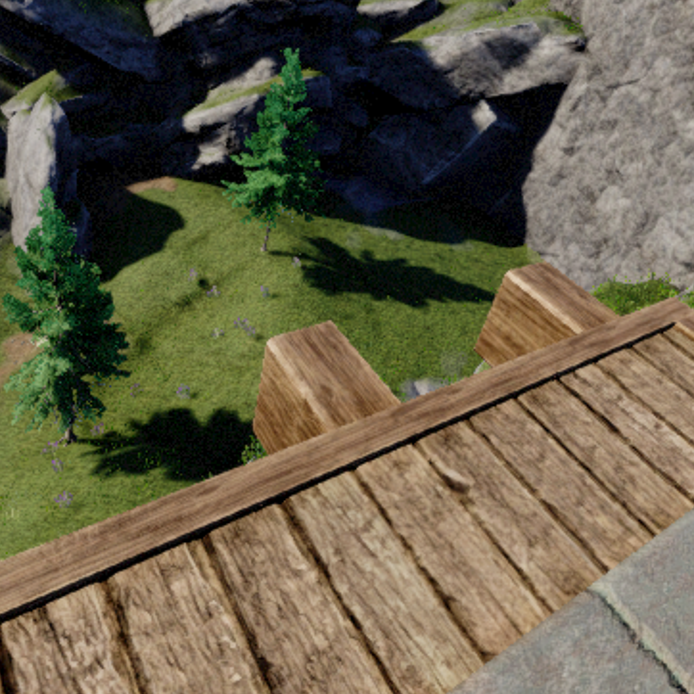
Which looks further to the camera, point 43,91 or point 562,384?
point 43,91

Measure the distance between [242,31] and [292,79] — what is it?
25.4 ft

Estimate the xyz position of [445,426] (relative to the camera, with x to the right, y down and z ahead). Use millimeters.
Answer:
(308, 235, 1994)

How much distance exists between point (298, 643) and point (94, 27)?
3729cm

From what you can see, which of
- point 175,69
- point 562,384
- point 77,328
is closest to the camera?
point 562,384

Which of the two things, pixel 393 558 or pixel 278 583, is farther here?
pixel 393 558

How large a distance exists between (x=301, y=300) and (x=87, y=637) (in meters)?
28.3

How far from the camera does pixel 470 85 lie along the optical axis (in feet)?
112

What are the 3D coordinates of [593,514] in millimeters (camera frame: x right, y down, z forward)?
(707, 465, 1877)

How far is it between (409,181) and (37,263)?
25.5 m

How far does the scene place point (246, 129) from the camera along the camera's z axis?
32594mm

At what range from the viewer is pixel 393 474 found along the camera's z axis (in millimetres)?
1834

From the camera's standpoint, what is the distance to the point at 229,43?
1238 inches

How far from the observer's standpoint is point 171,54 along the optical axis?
33808 millimetres

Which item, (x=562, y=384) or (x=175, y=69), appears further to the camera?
(x=175, y=69)

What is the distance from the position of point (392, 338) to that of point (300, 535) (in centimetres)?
2759

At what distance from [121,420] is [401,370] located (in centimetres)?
1200

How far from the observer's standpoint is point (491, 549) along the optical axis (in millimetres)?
1726

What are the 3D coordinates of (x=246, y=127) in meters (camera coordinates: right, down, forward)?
(-5.61, -12.28, 32.55)

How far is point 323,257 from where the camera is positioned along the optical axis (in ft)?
106

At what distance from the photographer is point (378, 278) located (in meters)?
32.3

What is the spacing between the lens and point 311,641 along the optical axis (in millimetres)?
1464

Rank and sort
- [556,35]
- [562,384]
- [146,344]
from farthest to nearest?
[556,35] > [146,344] > [562,384]
